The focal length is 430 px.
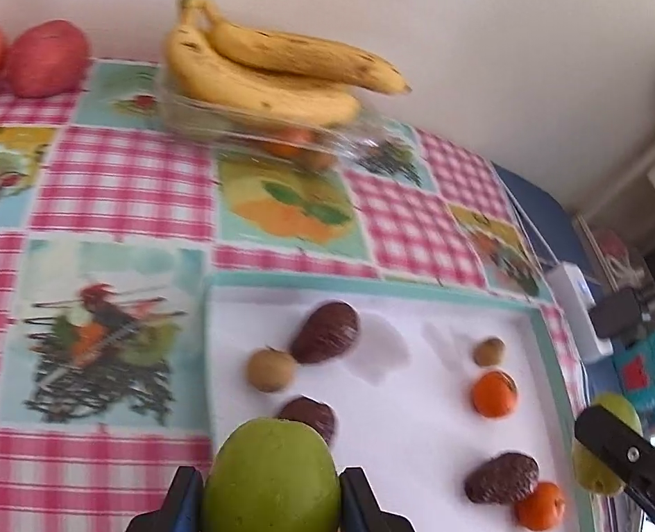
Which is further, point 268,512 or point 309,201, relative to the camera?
point 309,201

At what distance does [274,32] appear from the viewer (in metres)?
0.309

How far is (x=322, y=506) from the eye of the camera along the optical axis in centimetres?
9.4

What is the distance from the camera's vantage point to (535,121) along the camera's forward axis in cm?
53.9

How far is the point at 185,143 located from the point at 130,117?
5.8 centimetres

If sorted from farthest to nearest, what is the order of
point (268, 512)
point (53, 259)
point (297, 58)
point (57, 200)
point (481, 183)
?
1. point (481, 183)
2. point (297, 58)
3. point (57, 200)
4. point (53, 259)
5. point (268, 512)

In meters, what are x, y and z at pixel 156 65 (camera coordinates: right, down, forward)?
(-0.164, -0.219, 0.386)

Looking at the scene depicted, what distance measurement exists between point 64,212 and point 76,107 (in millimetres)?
138

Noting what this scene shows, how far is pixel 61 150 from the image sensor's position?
0.267m

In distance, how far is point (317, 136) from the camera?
1.048ft

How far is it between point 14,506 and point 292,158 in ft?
1.047

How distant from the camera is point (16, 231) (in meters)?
0.215

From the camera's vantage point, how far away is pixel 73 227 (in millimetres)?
233

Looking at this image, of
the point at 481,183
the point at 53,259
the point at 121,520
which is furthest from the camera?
the point at 481,183

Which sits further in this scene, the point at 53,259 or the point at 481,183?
the point at 481,183

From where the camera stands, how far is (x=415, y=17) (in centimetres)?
41.0

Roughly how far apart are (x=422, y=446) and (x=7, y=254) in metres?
0.288

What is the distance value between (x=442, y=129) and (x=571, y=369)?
1.090 feet

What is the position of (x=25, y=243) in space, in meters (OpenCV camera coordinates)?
(-0.181, -0.024, 0.214)

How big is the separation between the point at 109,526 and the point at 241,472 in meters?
0.120

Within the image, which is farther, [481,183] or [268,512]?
[481,183]

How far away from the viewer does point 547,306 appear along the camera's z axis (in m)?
0.412

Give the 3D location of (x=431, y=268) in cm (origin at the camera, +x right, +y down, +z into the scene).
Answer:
(8.6, -0.1, 35.0)
